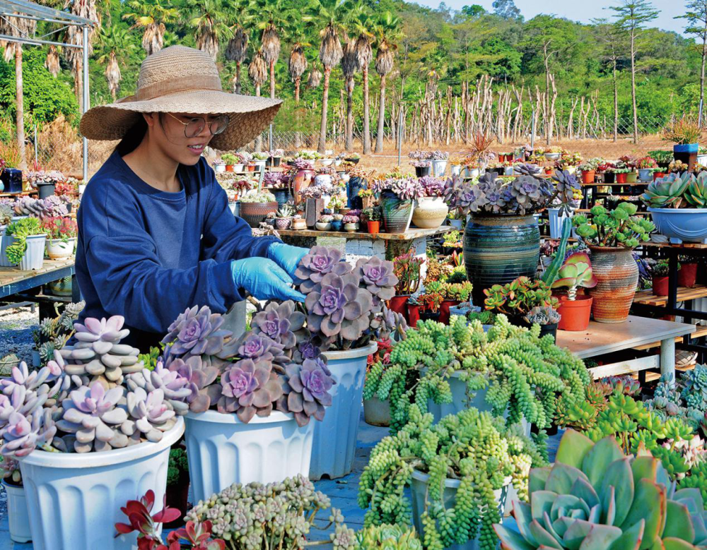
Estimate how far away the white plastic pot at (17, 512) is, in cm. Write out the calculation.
Opposite edges: (13, 484), (21, 543)
Physical size ≈ 15.6 cm
Size in pixels = √((21 - 13)² + (543 - 484)²) = 60 px
Focal length ≈ 710 px
Distance = focal length · physical size / size in pixels = 710 · 15.6 / 60 = 184.6 cm
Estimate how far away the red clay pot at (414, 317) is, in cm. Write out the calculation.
Opposite edges: (413, 304), (413, 327)
Physical size ≈ 13.5 cm
Size in pixels = 327 - 304 = 23 px
Distance = focal length · physical size / size in pixels = 710 · 13.5 / 23 = 416.7 cm
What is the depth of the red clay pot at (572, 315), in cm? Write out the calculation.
Opposite edges: (578, 298), (578, 331)
Physical size ≈ 14.5 cm
Size in pixels = 331 - 298 = 33 px
Distance = focal length · physical size / size in pixels = 710 · 14.5 / 33 = 312.0 cm
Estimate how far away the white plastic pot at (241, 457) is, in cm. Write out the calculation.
Opposite edges: (186, 455), (311, 455)
Physical size ≈ 30.4 cm
Size in pixels = 311 - 186 = 125 px
Distance = focal length · physical size / size in pixels = 710 · 30.4 / 125 = 172.7 cm
